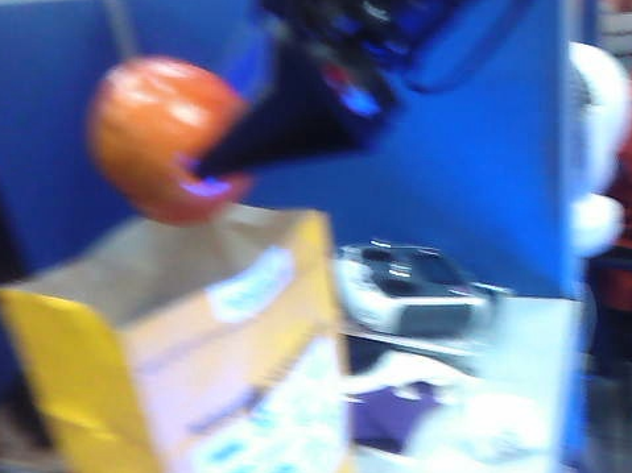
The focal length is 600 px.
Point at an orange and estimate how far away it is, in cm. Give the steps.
Location: (160, 132)
Edge pixels: (162, 57), (171, 224)
Size in pixels = sqrt((171 - 162)**2 + (224 - 57)**2) = 167 px
True size ~ 7.9 cm
Distance = focal length * true size / size in pixels = 600 * 7.9 / 167 = 28.4 cm
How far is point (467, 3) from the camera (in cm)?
27.8
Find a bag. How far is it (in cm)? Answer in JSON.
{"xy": [213, 390], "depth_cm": 30.5}
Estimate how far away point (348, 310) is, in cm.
70.6
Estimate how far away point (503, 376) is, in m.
0.649
